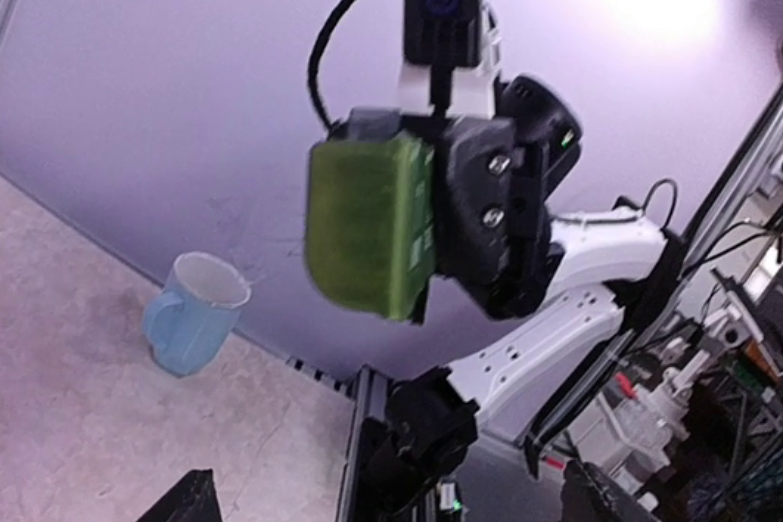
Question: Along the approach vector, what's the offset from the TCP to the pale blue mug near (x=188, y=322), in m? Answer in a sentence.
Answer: Moving straight along its axis, the tool tip reaches the level of the pale blue mug near (x=188, y=322) after 0.319 m.

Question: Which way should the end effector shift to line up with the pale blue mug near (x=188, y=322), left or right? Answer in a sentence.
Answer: To reach the pale blue mug near (x=188, y=322), the hand has to go left.

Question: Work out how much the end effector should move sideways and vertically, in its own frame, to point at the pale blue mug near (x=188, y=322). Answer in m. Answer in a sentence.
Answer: The sideways and vertical offset from the gripper's axis to the pale blue mug near (x=188, y=322) is 0.184 m left and 0.186 m down.

